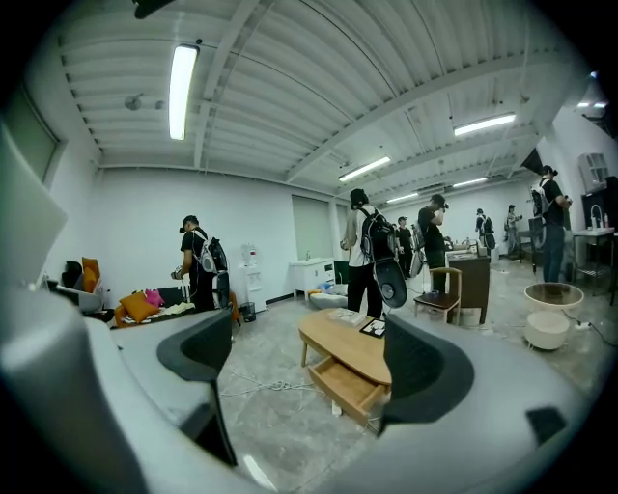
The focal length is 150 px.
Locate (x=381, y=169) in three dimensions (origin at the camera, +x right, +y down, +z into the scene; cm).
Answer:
(187.2, -188.8, 331.9)

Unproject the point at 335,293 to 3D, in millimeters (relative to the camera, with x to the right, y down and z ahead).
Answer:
(456, 907, 2452)

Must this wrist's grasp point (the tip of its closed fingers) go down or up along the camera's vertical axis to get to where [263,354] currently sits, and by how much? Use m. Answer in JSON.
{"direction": "down", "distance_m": 1.070}

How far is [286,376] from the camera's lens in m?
0.914

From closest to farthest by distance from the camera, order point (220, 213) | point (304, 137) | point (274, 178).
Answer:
1. point (304, 137)
2. point (220, 213)
3. point (274, 178)

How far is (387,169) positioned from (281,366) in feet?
14.084

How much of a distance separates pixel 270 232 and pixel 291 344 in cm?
219.5

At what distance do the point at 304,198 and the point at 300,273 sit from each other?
207.7cm

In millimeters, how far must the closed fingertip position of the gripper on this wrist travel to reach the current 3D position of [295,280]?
3088

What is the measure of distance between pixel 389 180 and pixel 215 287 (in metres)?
5.017

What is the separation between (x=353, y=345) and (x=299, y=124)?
2565mm

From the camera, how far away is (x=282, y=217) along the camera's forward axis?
10.664 feet

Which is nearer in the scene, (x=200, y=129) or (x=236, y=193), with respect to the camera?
(x=200, y=129)

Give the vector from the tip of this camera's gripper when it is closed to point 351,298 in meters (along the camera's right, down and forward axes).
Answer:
(0.450, 0.552, 1.362)

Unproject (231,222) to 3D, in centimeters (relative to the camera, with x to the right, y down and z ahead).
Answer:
(-144.5, -36.5, 249.2)

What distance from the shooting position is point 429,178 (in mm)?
3705

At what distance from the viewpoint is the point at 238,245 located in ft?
8.333

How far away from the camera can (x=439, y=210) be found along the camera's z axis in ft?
4.979

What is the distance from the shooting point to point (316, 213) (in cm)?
412.9

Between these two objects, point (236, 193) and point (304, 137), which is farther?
point (236, 193)

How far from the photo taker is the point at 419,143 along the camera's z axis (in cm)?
215.8

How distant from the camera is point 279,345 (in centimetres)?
135.9

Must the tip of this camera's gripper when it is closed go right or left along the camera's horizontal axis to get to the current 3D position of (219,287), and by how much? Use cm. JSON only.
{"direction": "left", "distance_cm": 94.2}

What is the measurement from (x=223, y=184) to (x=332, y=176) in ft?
8.417

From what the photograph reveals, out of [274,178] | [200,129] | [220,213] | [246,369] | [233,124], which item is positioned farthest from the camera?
[274,178]

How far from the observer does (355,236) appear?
4.479 feet
